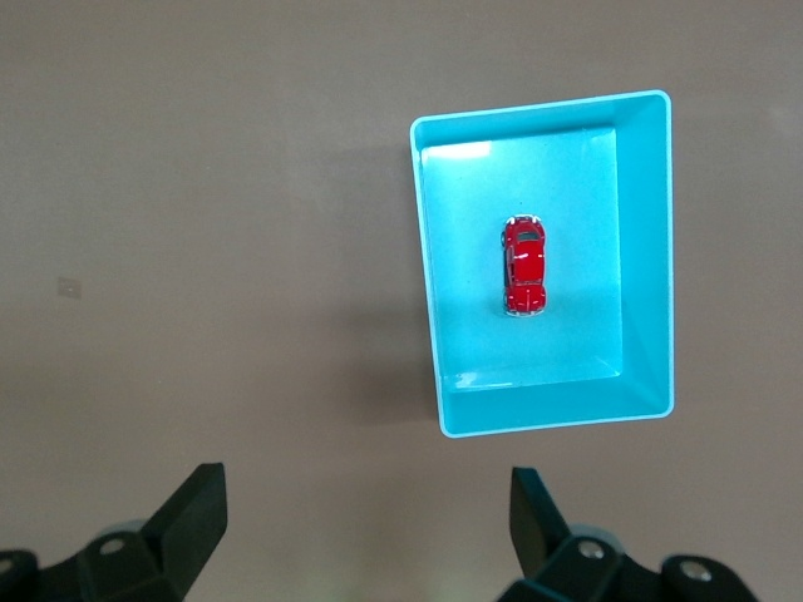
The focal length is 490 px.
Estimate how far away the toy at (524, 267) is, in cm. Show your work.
True size ≈ 11.0 cm
Edge pixels: (524, 216), (524, 314)
Apparent size = 314 - 216 = 98 px
Depth = focal length × true size / apparent size = 490 × 11.0 / 98 = 55.0 cm
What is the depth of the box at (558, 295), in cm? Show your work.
True size ≈ 31.9 cm
Edge pixels: (538, 105), (572, 424)
Apparent size = √((572 - 538)² + (424 - 105)²) = 321 px
Depth = focal length × true size / apparent size = 490 × 31.9 / 321 = 48.7 cm
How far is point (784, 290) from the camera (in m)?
0.566
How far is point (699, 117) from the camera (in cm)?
53.2
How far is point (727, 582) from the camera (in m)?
0.093
